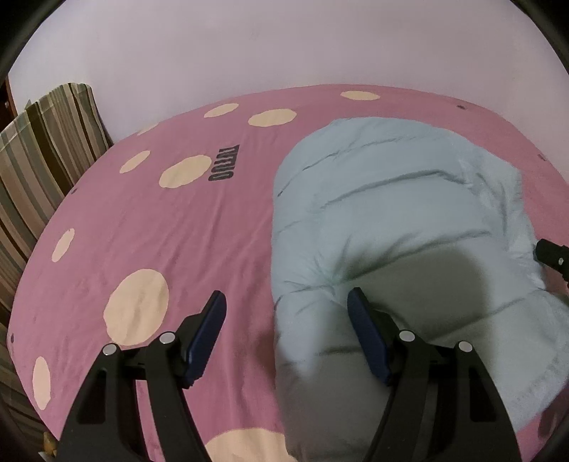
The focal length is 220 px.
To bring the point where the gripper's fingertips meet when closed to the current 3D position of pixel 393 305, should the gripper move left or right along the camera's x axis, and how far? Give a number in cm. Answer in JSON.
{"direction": "right", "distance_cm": 5.2}

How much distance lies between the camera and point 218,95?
61.8 cm

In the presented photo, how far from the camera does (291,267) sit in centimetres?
12.9

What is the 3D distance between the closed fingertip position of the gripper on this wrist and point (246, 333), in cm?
5.4

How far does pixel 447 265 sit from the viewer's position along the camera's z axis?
8.8 cm

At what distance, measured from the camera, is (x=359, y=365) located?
0.260 feet

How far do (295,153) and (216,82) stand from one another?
66.6cm

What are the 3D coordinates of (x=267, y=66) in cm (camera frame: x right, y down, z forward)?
(-6.2, -56.2, 54.0)

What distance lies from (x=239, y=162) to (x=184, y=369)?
0.312 meters

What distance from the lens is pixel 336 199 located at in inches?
5.36

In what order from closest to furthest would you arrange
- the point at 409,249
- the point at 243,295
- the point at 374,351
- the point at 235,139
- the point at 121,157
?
the point at 374,351
the point at 409,249
the point at 243,295
the point at 235,139
the point at 121,157

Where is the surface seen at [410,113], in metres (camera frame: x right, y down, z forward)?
(0.287, -0.296, 0.382)

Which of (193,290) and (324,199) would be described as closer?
(324,199)

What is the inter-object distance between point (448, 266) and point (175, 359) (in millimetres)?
129

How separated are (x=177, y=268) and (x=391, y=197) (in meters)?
0.206

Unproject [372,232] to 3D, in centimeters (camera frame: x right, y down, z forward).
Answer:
(4.7, -0.4, 11.4)

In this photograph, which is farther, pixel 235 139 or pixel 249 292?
pixel 235 139

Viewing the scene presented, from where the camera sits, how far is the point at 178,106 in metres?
0.639

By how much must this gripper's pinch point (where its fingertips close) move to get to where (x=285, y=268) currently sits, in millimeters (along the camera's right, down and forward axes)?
(0, -18, 1)

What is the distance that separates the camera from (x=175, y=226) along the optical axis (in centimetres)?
25.0

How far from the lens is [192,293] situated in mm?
185

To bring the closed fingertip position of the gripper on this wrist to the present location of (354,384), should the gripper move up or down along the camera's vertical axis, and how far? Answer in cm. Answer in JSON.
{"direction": "down", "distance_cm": 2.5}

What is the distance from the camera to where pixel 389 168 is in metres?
0.132

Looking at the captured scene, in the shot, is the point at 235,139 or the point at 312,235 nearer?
the point at 312,235

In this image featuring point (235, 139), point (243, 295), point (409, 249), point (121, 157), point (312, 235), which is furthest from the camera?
point (121, 157)

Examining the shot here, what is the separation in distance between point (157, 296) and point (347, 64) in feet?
2.530

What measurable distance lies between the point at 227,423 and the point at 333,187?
18.2cm
